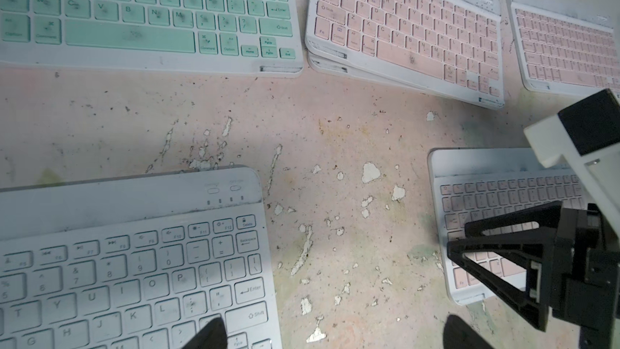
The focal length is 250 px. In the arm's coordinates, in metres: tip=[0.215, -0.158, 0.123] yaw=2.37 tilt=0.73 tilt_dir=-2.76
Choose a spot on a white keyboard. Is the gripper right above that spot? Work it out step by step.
White keyboard: pixel (106, 269)
Going straight down, the gripper lands at: (290, 266)
Gap right in the picture ~ -0.124 m
Gap up in the picture ~ 0.004 m
Picture right, in the arm's axes = (cos(yaw), sin(yaw)) = (cos(2.37), sin(2.37)) = (-0.717, 0.697)
Picture up, in the arm's axes = (-sin(yaw), cos(yaw)) = (-0.697, -0.717)
Move = gap right * picture right + gap up * picture up = -0.124 * (-0.717, 0.697) + 0.004 * (-0.697, -0.717) = (0.086, -0.089) m
Target = tip + move = (0.215, -0.158) + (0.086, -0.089) = (0.301, -0.247) m
Length of the move = sqrt(0.086**2 + (-0.089)**2) = 0.124 m
Lined up (within 0.02 m)? 0.124 >= 0.02, so no
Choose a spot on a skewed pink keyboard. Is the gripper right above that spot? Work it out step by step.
Skewed pink keyboard: pixel (406, 23)
Going straight down, the gripper lands at: (290, 266)
Gap right in the picture ~ 0.113 m
Gap up in the picture ~ 0.229 m
Picture right, in the arm's axes = (cos(yaw), sin(yaw)) = (cos(2.37), sin(2.37)) = (-0.717, 0.697)
Picture up, in the arm's axes = (-sin(yaw), cos(yaw)) = (-0.697, -0.717)
Move = gap right * picture right + gap up * picture up = 0.113 * (-0.717, 0.697) + 0.229 * (-0.697, -0.717) = (-0.241, -0.085) m
Target = tip + move = (0.215, -0.158) + (-0.241, -0.085) = (-0.026, -0.243) m
Length of the move = sqrt((-0.241)**2 + (-0.085)**2) = 0.256 m
Lined up (within 0.02 m)? 0.256 >= 0.02, so no
